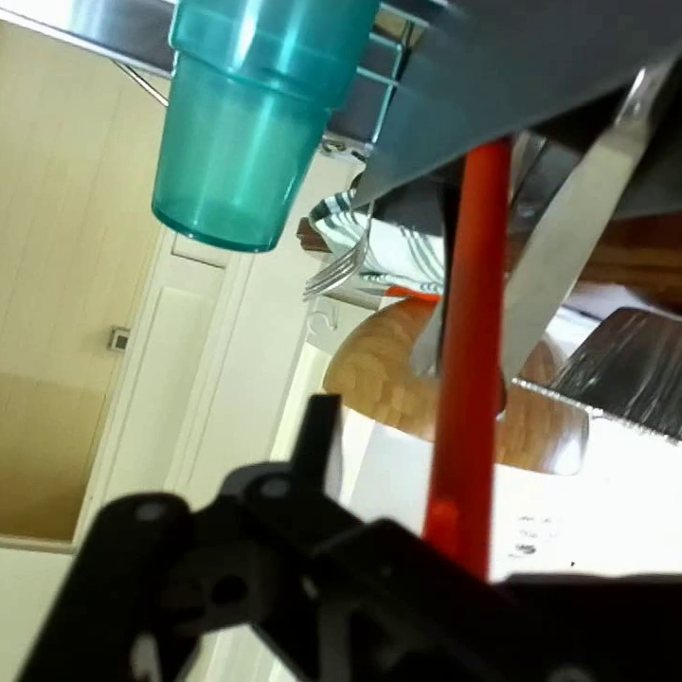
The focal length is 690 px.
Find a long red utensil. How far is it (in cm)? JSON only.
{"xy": [463, 453], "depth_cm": 13.6}
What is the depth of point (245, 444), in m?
2.136
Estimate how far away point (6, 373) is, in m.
2.816
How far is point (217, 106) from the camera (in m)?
0.311
